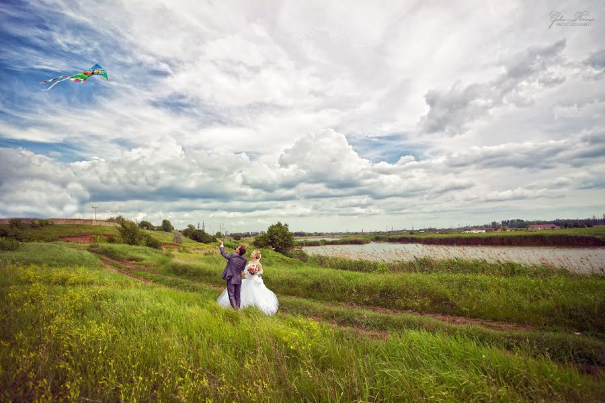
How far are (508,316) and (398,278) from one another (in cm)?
422

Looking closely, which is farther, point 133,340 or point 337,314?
point 337,314

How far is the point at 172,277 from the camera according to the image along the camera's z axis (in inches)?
714

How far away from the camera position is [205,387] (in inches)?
137

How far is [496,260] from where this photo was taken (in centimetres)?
1554

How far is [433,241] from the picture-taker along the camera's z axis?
62.1m

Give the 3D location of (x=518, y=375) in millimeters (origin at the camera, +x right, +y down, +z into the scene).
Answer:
(2573, 2077, 3322)

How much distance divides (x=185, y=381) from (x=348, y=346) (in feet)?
8.06

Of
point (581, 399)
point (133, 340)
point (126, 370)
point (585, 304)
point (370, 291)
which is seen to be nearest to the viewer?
point (581, 399)

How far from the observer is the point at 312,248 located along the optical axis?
150 ft

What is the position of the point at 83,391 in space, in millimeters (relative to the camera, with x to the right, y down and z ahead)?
(-2534, 2192, 3221)

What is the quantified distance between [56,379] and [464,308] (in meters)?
10.6

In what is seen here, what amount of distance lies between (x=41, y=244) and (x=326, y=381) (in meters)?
33.5

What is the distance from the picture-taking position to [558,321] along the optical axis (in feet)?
26.2

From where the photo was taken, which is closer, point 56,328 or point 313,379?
point 313,379

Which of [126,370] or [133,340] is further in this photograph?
[133,340]

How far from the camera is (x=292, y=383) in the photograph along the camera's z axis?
11.1 ft

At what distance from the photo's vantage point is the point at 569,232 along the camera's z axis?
1572 inches

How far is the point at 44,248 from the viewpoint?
23203 mm

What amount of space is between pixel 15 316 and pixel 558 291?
14635 millimetres

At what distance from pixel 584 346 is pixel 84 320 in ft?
33.6

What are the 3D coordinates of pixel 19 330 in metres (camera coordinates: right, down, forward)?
(-4.49, 2.06, 4.43)

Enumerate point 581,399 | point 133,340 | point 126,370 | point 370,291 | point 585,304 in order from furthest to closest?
1. point 370,291
2. point 585,304
3. point 133,340
4. point 126,370
5. point 581,399
